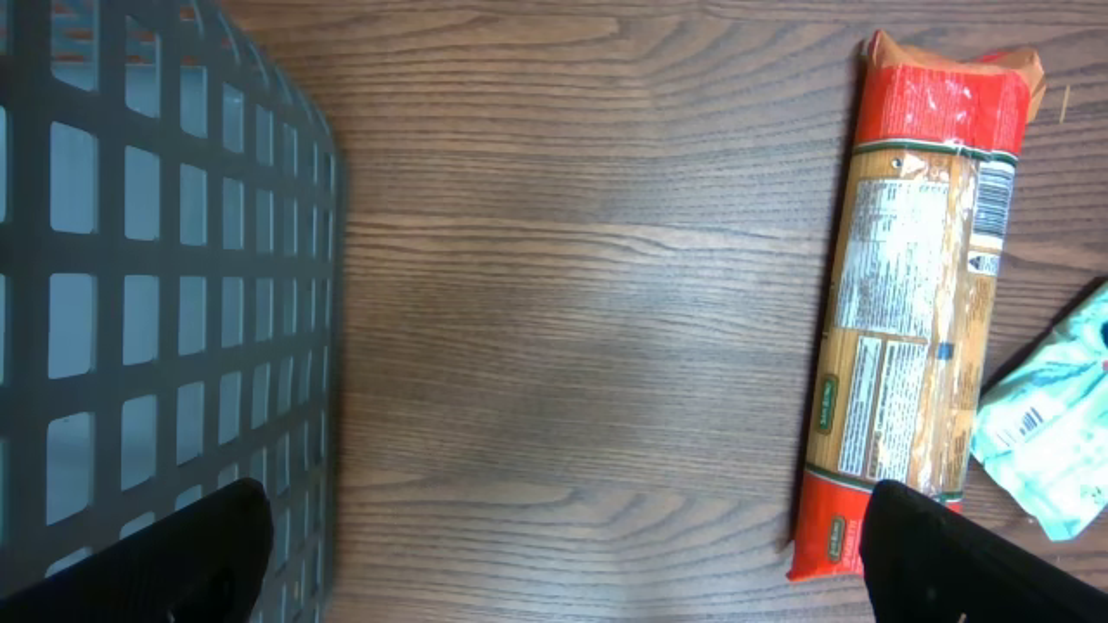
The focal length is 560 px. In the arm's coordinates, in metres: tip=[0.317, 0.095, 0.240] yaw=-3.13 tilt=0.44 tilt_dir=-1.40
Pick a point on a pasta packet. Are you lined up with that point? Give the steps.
Pasta packet: pixel (947, 109)
Spot straight below the gripper: (586, 361)
Error right in the image ≈ 0.187 m
Error up in the image ≈ 0.138 m
Image right, in the arm's axes = (cos(yaw), sin(yaw)) = (cos(-3.13), sin(-3.13)) = (-1.000, -0.012)
Image up, in the arm's axes = (-sin(yaw), cos(yaw)) = (0.012, -1.000)
Move = error right × image right + error up × image up = 0.187 × (-1.000, -0.012) + 0.138 × (0.012, -1.000) = (-0.185, -0.140) m
Goal = tip + move = (0.317, 0.095) + (-0.185, -0.140) = (0.132, -0.045) m
Distance to move = √((-0.185)² + (-0.140)²) = 0.232 m
Lined up (within 0.02 m)? 0.232 ≥ 0.02, so no
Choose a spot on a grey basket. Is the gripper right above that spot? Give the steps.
Grey basket: pixel (170, 166)
Spot straight below the gripper: (586, 361)
Error right in the image ≈ -0.139 m
Error up in the image ≈ 0.081 m
Image right, in the arm's axes = (cos(yaw), sin(yaw)) = (cos(-3.13), sin(-3.13)) = (-1.000, -0.012)
Image up, in the arm's axes = (-sin(yaw), cos(yaw)) = (0.012, -1.000)
Move = error right × image right + error up × image up = -0.139 × (-1.000, -0.012) + 0.081 × (0.012, -1.000) = (0.140, -0.079) m
Goal = tip + move = (0.317, 0.095) + (0.140, -0.079) = (0.457, 0.016) m
Distance to move = √(0.140² + (-0.079)²) = 0.161 m
Lined up (within 0.02 m)? 0.161 ≥ 0.02, so no
